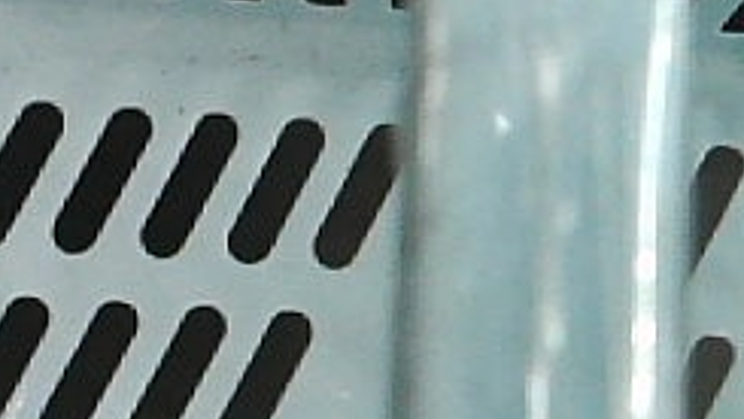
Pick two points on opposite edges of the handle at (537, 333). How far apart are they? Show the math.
Real size: about 1.4 cm
Edges: (401, 329), (674, 337)
Size in pixels = sqrt((674 - 401)^2 + (337 - 329)^2) = 273 px
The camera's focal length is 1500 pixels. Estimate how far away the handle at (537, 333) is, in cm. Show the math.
Distance = focal length * real size / size in pixels = 1500 * 1.4 / 273 = 7.7 cm
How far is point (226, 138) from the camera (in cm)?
30.7
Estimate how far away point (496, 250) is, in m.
0.077
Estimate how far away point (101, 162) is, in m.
0.305
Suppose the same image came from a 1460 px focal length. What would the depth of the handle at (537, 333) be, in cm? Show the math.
Distance = focal length * real size / size in pixels = 1460 * 1.4 / 273 = 7.5 cm
